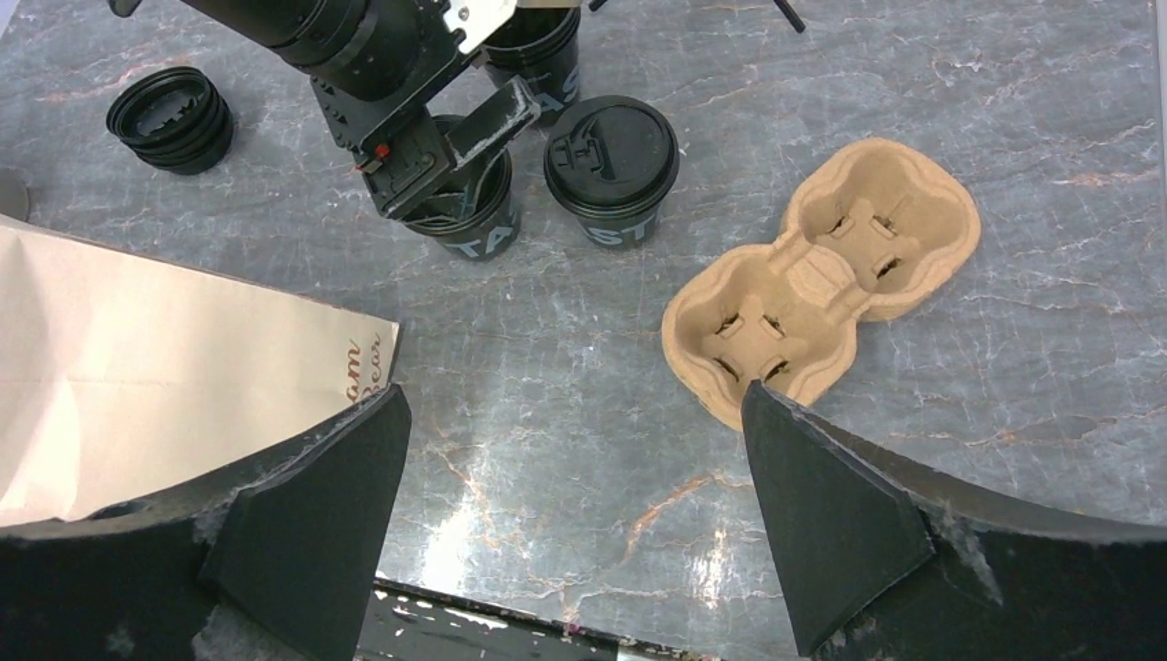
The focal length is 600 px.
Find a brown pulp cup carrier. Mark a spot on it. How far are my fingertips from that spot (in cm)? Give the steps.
Where the fingertips would meet: pixel (574, 399), depth ≈ 15.0 cm
Brown pulp cup carrier: pixel (881, 221), depth ≈ 42.0 cm
Ahead = object depth - fingertip depth = 42.0 - 15.0 = 27.0 cm
Right of the fingertips ≈ 21.5 cm
Down from the fingertips ≈ -9.6 cm
Distance = √(ahead² + right² + down²) = √(27.0² + 21.5² + (-9.6)²) = 35.8 cm
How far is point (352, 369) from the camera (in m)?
0.415
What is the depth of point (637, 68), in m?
0.522
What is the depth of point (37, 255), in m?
0.224
